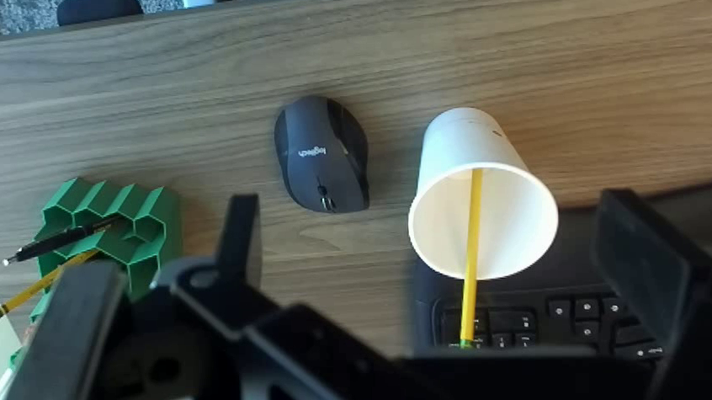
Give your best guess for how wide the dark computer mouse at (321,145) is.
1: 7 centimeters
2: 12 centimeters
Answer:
1
